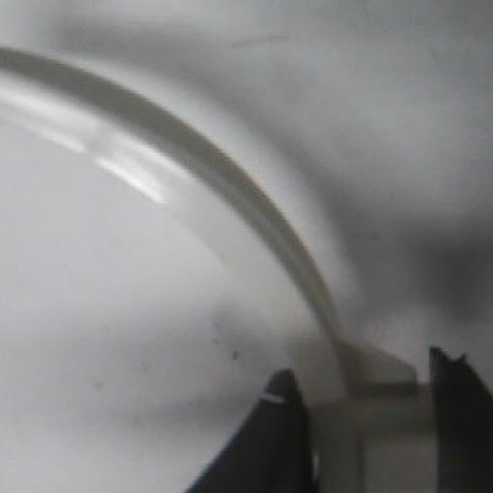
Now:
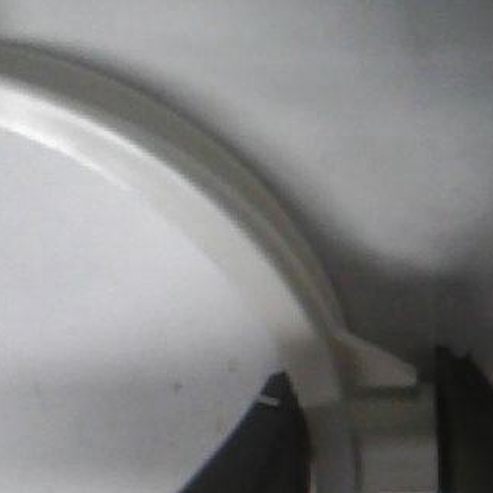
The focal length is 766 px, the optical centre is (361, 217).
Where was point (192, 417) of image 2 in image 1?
[119, 403]
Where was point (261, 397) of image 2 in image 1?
on the gripper
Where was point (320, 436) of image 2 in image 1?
moved
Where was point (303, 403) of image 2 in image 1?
on the gripper
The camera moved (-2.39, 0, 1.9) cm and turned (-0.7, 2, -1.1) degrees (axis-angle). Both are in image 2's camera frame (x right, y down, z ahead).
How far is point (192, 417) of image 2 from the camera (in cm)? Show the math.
In image 1: (119, 403)
Lens distortion: small
Corrected for the turn = (119, 403) rotated by (0.7, -2, 1.1) degrees = (87, 390)
Shift in x = 87 - 192 = -105 px
Pixels from centre = 87 - 361 = -274 px
Depth = (focal length · move right - pixels from centre · move ahead) / shift = (766 · (-2.39) - (-274) · 1.9) / (-105) = (-1830.74 - (-520.6)) / (-105) = -1310.14 / (-105) = 12.5 cm
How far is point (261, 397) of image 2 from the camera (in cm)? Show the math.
In image 1: it moves with the camera, so can't triangulate
Estimated depth ≈ 10.3 cm
